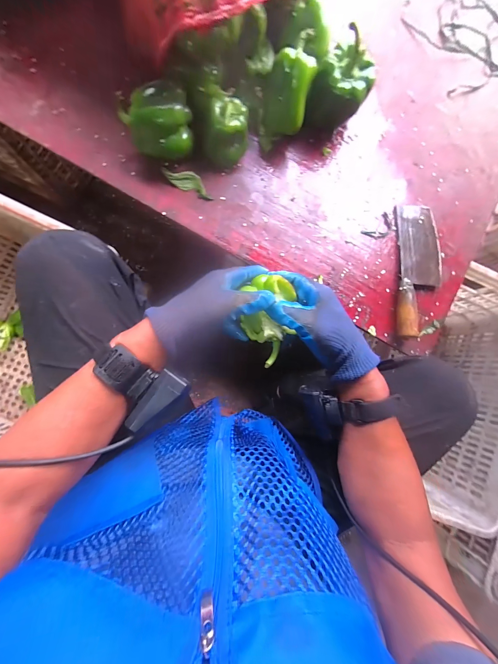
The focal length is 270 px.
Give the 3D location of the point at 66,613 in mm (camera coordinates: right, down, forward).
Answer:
(-105, 161, 153)

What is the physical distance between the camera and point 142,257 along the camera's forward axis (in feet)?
2.596

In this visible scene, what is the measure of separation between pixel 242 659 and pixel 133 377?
8.39 inches

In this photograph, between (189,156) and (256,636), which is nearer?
(256,636)

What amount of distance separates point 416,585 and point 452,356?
0.713 m

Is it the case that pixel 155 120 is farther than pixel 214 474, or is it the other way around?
pixel 155 120

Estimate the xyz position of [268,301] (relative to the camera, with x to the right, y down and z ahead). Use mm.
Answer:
(23, -35, 311)

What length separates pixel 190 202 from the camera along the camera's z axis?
0.448m

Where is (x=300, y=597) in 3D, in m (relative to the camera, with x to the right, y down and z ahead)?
(0.033, 0.171, 0.172)

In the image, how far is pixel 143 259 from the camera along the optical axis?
79.2cm

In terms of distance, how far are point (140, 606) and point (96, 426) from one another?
14.7cm

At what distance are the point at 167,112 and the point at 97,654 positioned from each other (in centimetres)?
53.8

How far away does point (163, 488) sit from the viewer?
0.279 meters

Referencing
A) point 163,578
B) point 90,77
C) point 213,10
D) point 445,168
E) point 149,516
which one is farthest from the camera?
point 445,168

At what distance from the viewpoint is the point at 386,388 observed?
0.315 metres

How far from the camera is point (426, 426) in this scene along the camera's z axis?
0.344 meters

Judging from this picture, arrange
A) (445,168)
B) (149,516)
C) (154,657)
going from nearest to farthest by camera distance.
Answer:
(154,657), (149,516), (445,168)

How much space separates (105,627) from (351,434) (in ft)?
0.889

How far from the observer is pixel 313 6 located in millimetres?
384

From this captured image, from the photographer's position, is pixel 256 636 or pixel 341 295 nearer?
pixel 256 636

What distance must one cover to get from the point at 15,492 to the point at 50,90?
59.2 centimetres

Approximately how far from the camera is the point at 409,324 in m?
0.438

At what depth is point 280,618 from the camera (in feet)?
0.526
